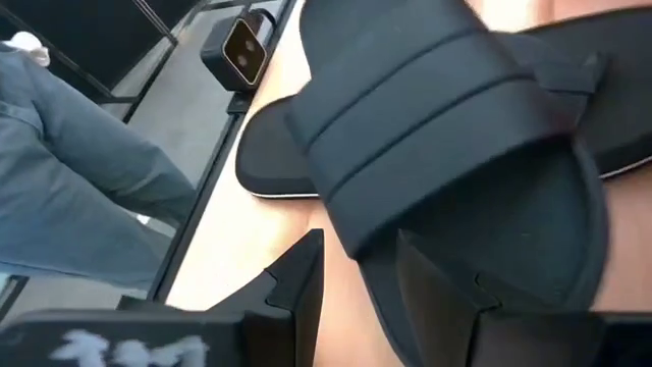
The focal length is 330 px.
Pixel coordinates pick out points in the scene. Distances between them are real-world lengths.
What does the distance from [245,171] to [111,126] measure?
0.59 m

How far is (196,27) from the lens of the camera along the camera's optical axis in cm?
201.9

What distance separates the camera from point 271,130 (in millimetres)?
243

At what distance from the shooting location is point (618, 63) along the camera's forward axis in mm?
173

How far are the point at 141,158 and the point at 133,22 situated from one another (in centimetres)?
159.7

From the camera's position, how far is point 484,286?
0.07m

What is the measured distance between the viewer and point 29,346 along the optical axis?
0.04 metres

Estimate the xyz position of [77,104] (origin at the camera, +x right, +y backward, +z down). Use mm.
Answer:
(-469, -613, -152)

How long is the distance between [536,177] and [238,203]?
0.19m

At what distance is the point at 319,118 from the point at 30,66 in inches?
26.80

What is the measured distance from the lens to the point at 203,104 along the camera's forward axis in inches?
63.71

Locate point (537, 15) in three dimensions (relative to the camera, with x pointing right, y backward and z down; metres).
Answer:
(0.150, -0.233, -0.121)

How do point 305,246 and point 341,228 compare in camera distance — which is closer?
point 305,246

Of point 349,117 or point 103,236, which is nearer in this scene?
point 349,117

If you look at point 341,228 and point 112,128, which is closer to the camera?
point 341,228

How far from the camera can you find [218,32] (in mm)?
271

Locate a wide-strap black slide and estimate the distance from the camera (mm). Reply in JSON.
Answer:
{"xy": [447, 153], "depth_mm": 102}

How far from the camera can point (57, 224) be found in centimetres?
53.6
